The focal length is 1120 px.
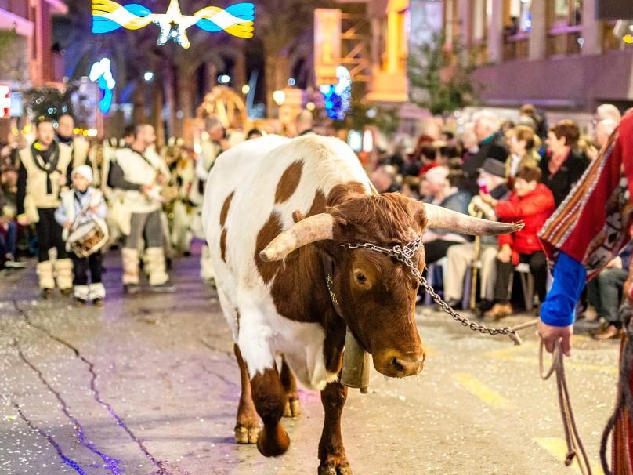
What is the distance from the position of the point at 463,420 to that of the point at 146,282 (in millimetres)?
7318

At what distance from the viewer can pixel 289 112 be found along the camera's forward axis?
3546 centimetres

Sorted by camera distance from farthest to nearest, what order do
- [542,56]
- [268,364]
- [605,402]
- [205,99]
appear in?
[205,99] > [542,56] > [605,402] > [268,364]

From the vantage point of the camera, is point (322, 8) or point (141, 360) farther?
point (322, 8)

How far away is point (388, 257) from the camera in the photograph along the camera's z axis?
16.3ft

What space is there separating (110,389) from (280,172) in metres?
2.69

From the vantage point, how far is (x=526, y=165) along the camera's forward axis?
11.2 metres

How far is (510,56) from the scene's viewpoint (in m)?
26.1

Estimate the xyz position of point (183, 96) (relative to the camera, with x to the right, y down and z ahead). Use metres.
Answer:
(-5.62, -5.98, 47.15)

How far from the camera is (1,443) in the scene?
660 cm

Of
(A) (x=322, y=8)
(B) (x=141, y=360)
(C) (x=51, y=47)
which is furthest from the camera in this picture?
(A) (x=322, y=8)

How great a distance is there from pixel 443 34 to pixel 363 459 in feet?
61.5

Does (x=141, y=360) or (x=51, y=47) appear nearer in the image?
(x=141, y=360)

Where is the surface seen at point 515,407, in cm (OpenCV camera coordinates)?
(135, 115, 759)

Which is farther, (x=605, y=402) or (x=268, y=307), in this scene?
(x=605, y=402)

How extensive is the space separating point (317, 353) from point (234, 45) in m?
42.3

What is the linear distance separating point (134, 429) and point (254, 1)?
35.3 meters

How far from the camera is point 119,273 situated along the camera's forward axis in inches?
581

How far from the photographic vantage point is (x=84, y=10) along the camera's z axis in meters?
44.2

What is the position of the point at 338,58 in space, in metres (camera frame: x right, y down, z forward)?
(0.78, -6.48, 40.45)

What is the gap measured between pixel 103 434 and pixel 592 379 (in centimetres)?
374

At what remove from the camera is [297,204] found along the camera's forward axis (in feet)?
19.0

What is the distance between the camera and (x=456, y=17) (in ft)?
103
